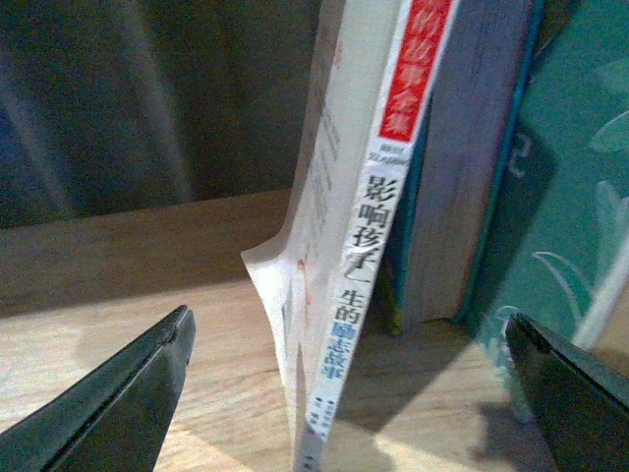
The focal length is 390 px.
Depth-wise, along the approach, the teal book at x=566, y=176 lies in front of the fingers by 5.0 cm.
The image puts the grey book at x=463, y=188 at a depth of 17.2 cm.
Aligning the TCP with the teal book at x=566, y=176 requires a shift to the right.
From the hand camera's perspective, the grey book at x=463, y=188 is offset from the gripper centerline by 0.3 cm up.
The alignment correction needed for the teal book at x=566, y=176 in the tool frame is 7.8 cm right and 2.1 cm up.
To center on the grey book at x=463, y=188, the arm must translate right.
